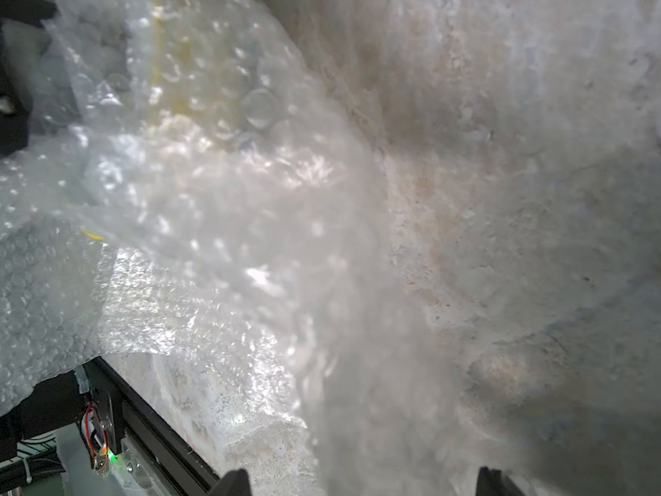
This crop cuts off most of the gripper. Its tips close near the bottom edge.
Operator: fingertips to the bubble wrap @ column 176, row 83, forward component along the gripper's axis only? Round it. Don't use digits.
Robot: Five centimetres.
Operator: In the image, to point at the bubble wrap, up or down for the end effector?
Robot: Up.
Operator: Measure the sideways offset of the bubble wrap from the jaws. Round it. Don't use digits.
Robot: Left five centimetres.
